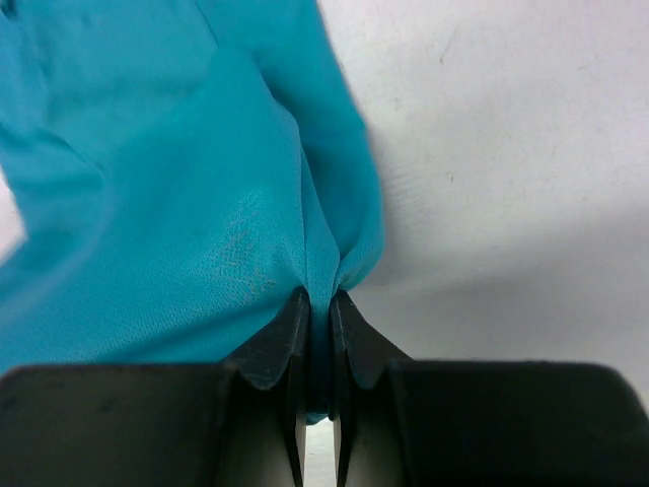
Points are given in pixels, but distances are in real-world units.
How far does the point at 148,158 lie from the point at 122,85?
50 mm

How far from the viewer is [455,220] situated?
0.733 feet

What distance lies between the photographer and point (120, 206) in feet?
0.763

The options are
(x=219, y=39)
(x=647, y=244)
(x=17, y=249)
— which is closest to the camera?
(x=647, y=244)

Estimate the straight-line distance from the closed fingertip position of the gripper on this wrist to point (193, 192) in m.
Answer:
0.106

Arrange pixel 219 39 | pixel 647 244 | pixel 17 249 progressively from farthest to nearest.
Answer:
pixel 17 249 → pixel 219 39 → pixel 647 244

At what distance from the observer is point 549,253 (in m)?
0.214

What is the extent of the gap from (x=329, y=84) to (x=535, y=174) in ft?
0.413

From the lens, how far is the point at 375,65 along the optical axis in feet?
0.760

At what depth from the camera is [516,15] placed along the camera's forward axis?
0.217 metres

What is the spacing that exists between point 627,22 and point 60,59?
32.6cm

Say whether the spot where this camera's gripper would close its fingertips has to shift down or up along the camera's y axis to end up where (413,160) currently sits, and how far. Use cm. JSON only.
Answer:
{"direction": "up", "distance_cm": 6.5}

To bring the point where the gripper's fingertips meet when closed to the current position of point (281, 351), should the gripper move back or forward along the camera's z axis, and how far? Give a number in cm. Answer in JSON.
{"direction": "back", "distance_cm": 6.3}

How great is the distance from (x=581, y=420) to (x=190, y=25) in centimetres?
26.7

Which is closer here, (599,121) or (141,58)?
(599,121)

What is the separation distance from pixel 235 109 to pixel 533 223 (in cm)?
17.3

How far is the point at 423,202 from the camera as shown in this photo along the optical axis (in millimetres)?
227

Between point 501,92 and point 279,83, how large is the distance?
0.411 ft

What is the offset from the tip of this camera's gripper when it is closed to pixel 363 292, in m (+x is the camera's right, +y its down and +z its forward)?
(0.027, 0.011, 0.085)

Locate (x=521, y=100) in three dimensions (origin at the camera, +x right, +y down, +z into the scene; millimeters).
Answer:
(109, -77, 216)

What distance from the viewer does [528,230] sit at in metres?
0.216

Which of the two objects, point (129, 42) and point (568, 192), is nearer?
point (568, 192)

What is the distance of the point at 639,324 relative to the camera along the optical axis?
8.10 inches

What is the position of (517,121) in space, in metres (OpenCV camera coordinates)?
(0.107, -0.066, 0.217)

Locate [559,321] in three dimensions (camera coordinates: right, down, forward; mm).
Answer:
(128, 43, 213)

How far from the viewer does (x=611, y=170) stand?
0.208 metres

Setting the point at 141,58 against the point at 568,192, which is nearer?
the point at 568,192
